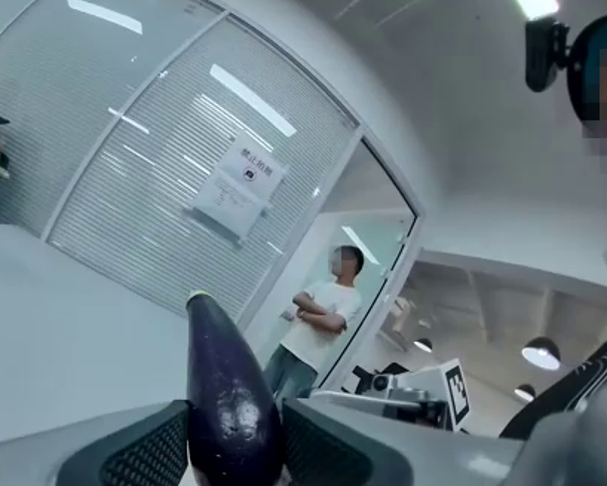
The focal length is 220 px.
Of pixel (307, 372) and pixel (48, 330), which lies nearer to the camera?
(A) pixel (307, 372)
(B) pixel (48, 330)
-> (B)
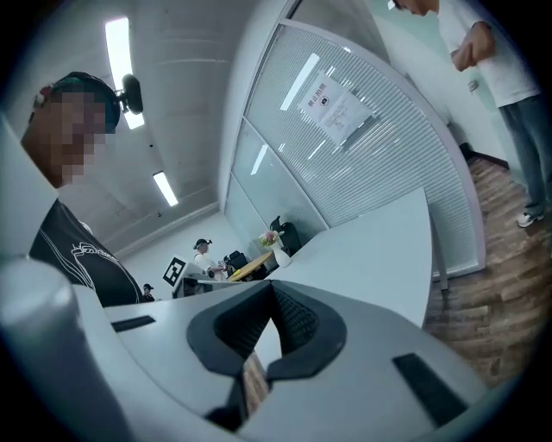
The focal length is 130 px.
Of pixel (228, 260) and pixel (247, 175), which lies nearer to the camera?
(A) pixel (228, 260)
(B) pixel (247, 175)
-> (B)
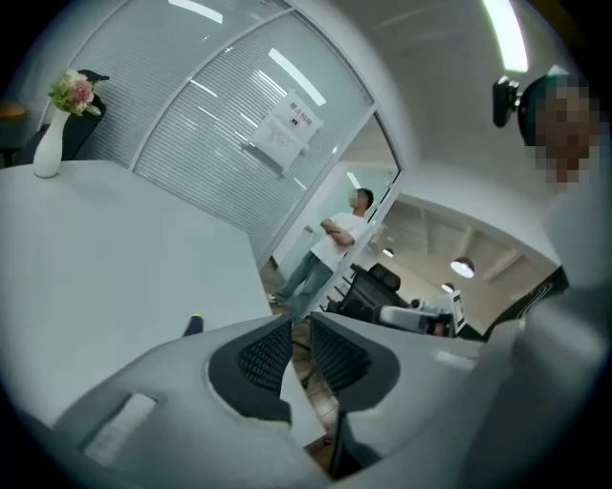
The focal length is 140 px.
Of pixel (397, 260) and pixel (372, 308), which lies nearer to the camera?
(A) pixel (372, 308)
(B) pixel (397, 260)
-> (A)
